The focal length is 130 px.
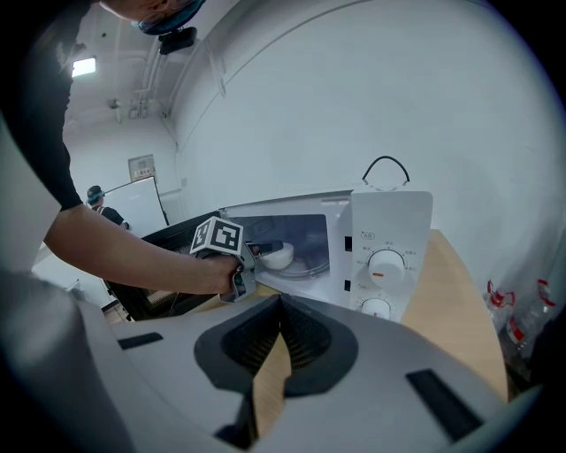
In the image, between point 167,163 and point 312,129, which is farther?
point 167,163

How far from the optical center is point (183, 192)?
6.416 feet

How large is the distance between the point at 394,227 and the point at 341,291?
0.478ft

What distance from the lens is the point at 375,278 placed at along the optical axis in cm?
11.6

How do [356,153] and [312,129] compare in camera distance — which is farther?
[312,129]

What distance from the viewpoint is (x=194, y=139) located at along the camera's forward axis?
1323mm

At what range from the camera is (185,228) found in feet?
0.92

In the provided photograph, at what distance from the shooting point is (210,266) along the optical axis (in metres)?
0.21

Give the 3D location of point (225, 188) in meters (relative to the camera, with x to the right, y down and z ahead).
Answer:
(-0.554, -0.380, 1.212)

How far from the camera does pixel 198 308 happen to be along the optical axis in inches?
11.64

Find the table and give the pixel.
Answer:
(460, 291)

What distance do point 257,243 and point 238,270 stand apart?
7.1cm

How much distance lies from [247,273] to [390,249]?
24.2 cm

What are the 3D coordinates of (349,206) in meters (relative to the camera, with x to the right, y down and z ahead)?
(0.081, -0.025, 0.151)

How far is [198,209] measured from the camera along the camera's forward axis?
5.965 feet

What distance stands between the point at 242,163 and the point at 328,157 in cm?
67.2

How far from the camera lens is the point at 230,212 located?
328 mm

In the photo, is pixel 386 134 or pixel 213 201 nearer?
pixel 386 134
